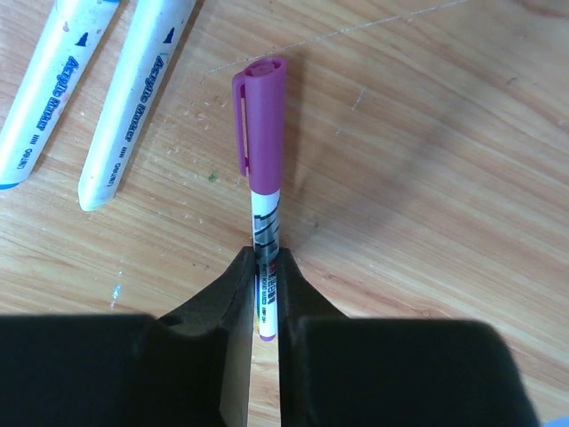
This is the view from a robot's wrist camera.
[request] What's the depth to the purple cap seen at [261, 84]?
[reply] 3.6in
[request] Next: overall length of the purple cap seen at [261, 84].
[reply] 1.6in
[request] Can you tell how far the white pen seen at [158, 20] is from the camera?
[reply] 3.4in
